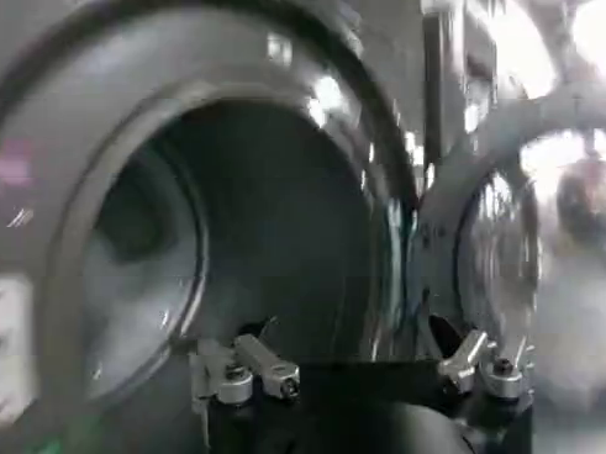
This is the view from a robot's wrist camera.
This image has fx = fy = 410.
**Is the spot at pixel column 17, row 270 nearer the camera than the spot at pixel column 262, row 45, or is it the reverse?**
The spot at pixel column 17, row 270 is nearer the lens.

**Is the spot at pixel column 279, row 46 nearer the camera than the spot at pixel column 43, row 209, or is it the reverse?**
The spot at pixel column 43, row 209 is nearer the lens.

**Is the spot at pixel column 26, row 265 nearer the camera than the spot at pixel column 173, row 28, or is it the reverse?**
The spot at pixel column 26, row 265 is nearer the lens.

**Quick one: depth of the spot at pixel column 48, row 252?**
I'd say 29.3 centimeters.

**Give an estimate of the distance between the spot at pixel column 43, row 209 and the spot at pixel column 17, row 270.**
That's roughly 4.3 centimeters.

